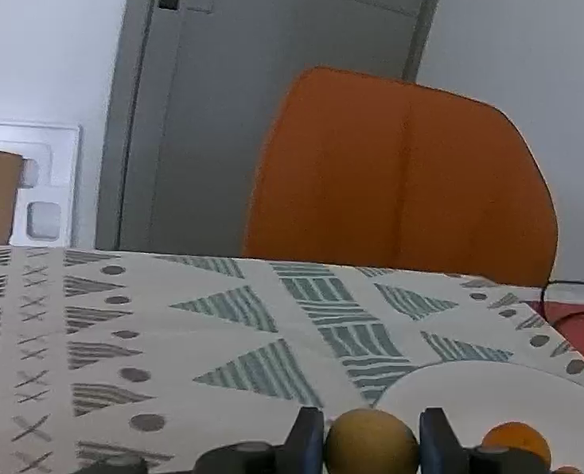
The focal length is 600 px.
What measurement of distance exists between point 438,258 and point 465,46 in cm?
92.4

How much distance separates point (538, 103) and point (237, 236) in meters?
0.968

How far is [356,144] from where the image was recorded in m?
0.779

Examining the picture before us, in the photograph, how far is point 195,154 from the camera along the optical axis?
1683 mm

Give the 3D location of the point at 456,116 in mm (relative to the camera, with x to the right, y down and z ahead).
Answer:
(241, -183, 850)

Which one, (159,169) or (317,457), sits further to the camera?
(159,169)

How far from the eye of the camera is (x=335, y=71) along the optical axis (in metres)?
0.780

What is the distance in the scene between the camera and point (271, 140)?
70.6 cm

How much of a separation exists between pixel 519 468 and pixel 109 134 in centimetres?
163.3

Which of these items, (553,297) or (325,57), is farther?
(325,57)

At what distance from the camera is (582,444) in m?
0.322

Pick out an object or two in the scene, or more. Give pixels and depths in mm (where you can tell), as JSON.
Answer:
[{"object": "orange fruit", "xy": [514, 440]}, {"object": "white plate", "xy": [484, 396], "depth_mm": 341}, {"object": "round olive-brown fruit", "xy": [371, 456], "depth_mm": 124}, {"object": "orange chair", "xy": [405, 173], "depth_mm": 833}]

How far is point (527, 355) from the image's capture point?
0.450 meters

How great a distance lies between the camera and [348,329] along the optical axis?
1.426 feet

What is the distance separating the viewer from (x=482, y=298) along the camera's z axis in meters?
0.544

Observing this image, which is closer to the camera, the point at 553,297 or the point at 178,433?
the point at 178,433

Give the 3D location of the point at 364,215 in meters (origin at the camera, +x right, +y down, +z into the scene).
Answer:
(0.097, -0.030, 0.794)

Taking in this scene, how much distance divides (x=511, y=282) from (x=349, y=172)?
291 millimetres
